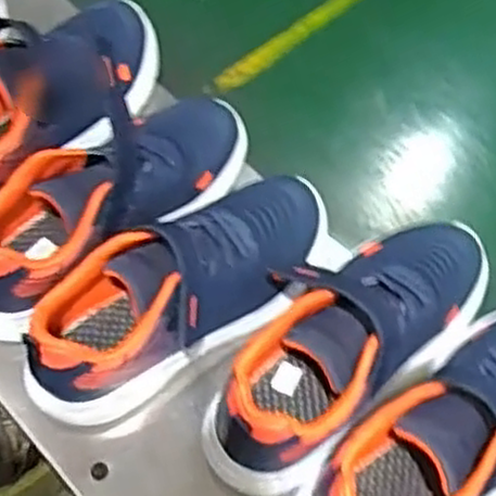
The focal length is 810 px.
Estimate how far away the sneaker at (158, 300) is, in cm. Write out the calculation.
Opposite edges: (24, 390), (317, 191)
Actual size parallel to the image plane: about 24.7 cm
Size in the image = sqrt((317 - 24)^2 + (390 - 191)^2) = 354 px
Depth = focal length * actual size / size in the image = 810 * 24.7 / 354 = 56.5 cm
